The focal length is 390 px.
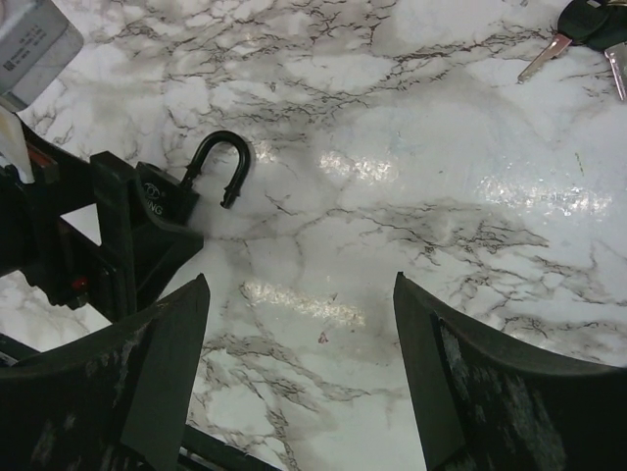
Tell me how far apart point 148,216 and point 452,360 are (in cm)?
17.2

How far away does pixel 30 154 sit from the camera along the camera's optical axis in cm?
17.3

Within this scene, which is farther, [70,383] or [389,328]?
[389,328]

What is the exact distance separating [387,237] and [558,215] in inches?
3.94

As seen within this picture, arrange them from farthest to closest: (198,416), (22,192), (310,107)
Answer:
1. (198,416)
2. (310,107)
3. (22,192)

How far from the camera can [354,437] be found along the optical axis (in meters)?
0.266

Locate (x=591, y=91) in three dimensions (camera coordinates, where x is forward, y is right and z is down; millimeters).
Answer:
(213, 154, -82)

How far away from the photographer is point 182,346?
0.119m

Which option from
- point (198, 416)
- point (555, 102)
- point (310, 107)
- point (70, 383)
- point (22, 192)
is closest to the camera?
point (70, 383)

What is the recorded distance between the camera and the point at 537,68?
8.71 inches

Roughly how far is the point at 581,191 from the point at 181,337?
22.3 cm

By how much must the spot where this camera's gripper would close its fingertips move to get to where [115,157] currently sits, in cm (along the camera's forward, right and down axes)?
(3.0, -8.8, -5.7)

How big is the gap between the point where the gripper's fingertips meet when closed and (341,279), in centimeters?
11.9

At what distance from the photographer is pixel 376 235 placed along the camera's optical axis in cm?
25.6

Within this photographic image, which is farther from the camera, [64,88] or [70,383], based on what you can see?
[64,88]

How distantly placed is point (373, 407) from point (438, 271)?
0.338ft

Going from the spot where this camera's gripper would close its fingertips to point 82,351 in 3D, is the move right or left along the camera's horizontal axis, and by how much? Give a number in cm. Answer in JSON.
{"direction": "left", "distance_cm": 4.4}

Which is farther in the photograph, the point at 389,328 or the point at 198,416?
the point at 198,416

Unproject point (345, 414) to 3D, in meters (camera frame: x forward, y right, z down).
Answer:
(0.267, 0.020, 0.123)

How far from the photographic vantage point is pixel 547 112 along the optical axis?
0.723ft

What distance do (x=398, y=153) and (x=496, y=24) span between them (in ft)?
0.308

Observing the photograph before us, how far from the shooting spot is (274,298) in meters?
0.283

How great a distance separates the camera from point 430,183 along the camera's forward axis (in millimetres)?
243

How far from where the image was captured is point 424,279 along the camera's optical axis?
247 mm

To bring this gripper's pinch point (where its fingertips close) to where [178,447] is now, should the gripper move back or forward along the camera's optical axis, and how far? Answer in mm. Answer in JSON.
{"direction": "back", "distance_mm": 33}

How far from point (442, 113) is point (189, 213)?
196 mm

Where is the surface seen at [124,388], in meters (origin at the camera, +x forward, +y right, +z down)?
(0.084, -0.042, 0.033)
